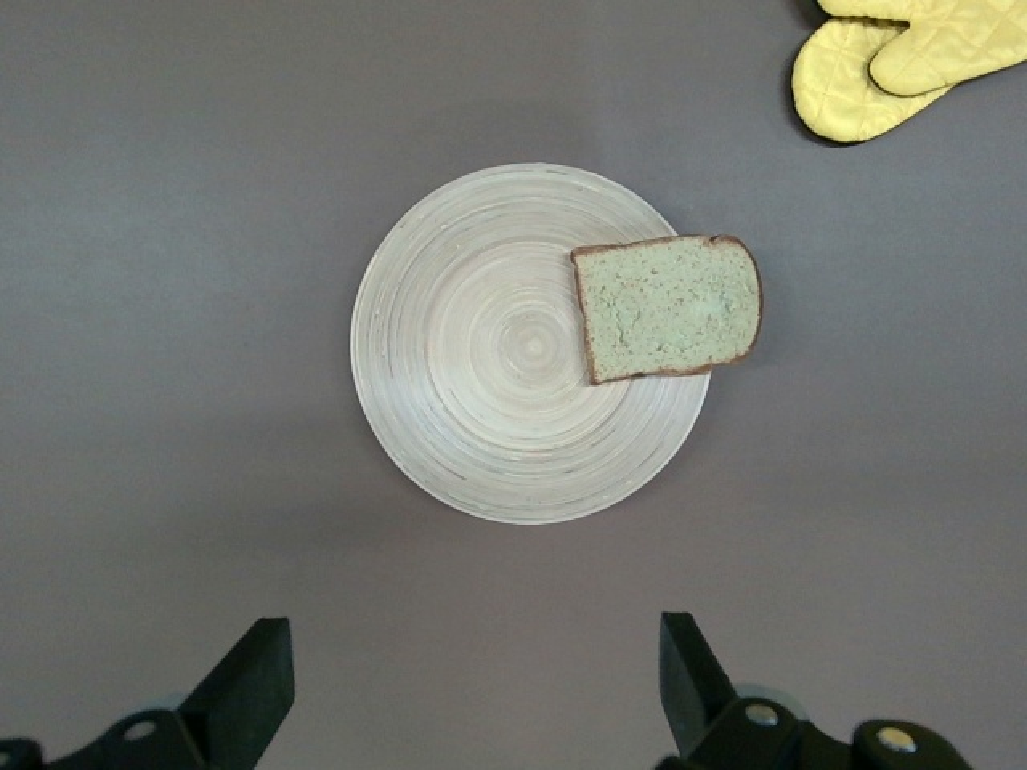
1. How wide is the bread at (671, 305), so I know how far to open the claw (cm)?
Just about 14.0cm.
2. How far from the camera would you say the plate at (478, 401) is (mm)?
The depth is 550mm.
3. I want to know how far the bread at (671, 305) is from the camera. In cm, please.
49.5cm.
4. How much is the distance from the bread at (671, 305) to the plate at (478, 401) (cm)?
That's roughly 18.3cm.
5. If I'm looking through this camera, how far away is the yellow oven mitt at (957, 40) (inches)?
I'd estimate 19.1in.
